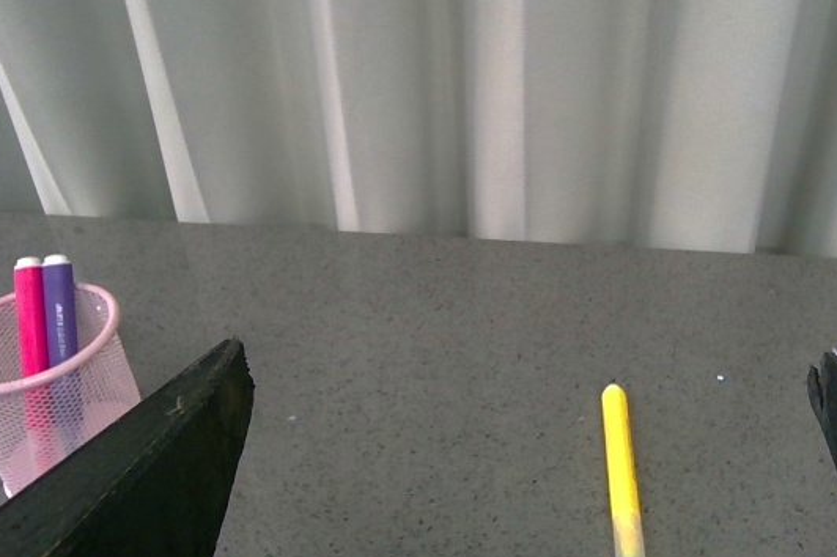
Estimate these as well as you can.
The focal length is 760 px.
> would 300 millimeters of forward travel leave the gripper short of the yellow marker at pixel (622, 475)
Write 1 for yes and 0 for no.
0
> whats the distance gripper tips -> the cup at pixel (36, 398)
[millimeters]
336
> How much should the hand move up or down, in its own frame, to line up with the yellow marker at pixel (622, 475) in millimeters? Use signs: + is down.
259
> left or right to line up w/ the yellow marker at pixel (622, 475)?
right
